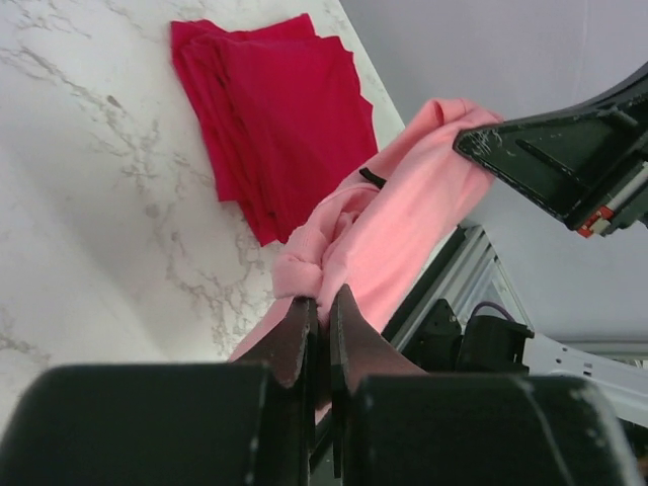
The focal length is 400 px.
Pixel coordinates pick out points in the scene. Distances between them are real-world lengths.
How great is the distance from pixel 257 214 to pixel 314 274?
11.36 inches

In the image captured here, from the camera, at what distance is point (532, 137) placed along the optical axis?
0.234 metres

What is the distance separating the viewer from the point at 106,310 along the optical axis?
1.082 feet

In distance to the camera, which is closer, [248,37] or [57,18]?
[57,18]

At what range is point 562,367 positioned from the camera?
43.6 centimetres

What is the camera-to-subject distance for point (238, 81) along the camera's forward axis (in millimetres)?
381

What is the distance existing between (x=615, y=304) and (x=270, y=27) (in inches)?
28.35

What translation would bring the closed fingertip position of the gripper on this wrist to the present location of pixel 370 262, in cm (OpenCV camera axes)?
(1.8, -1.1, 1.1)

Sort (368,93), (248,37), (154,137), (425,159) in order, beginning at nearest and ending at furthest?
(425,159) → (154,137) → (248,37) → (368,93)

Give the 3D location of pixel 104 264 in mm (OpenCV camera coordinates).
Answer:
(-191, 17, 335)

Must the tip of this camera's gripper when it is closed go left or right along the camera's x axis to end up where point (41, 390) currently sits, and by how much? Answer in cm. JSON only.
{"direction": "left", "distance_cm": 2.3}

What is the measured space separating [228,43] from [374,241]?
311 mm

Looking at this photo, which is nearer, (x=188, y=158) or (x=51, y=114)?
(x=51, y=114)

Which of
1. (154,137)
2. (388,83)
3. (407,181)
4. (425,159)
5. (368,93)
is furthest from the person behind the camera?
(388,83)

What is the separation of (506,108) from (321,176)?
36.8 cm

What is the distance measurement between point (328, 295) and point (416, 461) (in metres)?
0.100

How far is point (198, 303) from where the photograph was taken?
0.381m

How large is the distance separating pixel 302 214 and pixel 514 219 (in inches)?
18.62

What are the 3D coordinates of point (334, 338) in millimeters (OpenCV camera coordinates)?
(1, 23, 95)

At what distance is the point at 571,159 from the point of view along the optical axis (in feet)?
0.757

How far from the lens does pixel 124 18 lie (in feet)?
1.256

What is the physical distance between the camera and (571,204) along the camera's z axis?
0.234 m

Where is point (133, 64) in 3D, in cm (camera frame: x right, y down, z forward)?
(-19.1, -17.5, 38.1)

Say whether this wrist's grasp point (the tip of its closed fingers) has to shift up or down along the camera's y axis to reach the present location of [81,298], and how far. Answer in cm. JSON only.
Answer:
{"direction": "down", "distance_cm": 2.5}

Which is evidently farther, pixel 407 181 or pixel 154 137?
pixel 154 137

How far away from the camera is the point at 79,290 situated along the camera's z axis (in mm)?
319

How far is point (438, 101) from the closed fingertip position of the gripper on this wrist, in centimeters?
16.2
